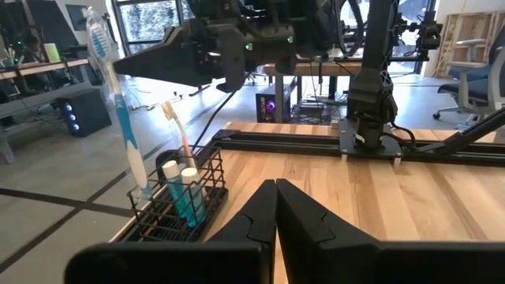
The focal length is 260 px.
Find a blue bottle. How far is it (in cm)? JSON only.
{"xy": [190, 173], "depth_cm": 36.0}
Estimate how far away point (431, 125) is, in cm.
252.6
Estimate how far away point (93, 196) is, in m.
1.975
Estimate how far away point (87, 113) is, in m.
3.154
